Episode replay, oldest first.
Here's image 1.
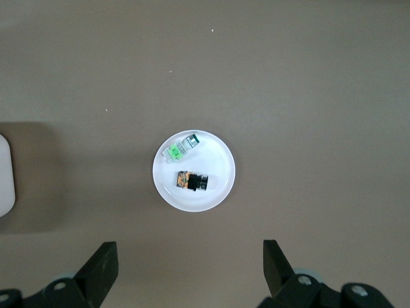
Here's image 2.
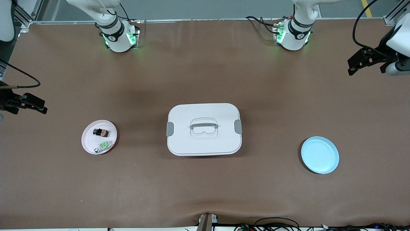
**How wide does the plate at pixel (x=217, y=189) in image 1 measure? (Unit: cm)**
Maybe 18.6 cm.

